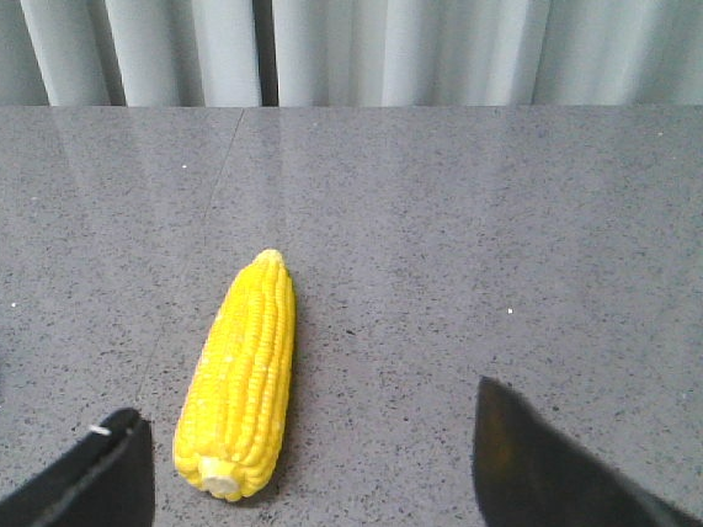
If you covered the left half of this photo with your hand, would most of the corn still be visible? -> no
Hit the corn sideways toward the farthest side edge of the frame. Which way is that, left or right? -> right
